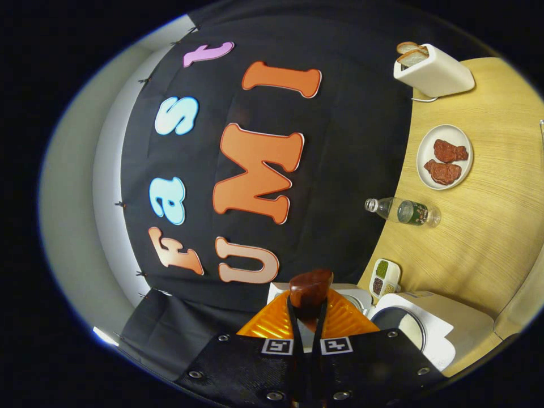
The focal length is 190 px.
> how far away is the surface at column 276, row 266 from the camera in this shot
0.789 m
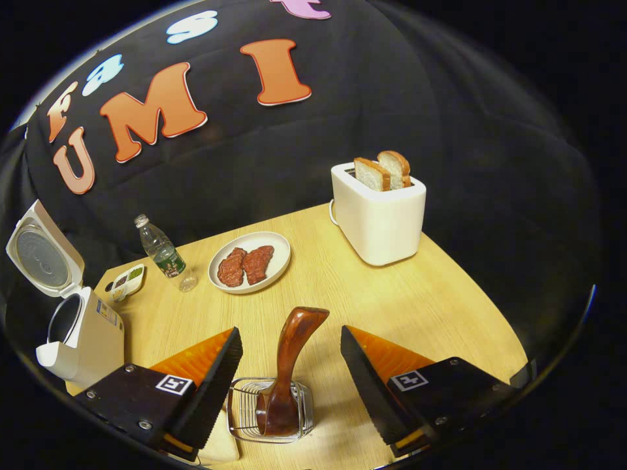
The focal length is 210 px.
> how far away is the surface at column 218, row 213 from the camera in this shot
0.657 m
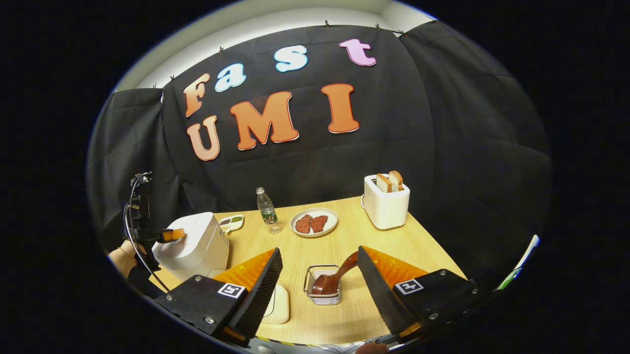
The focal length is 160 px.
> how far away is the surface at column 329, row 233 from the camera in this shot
0.551 m
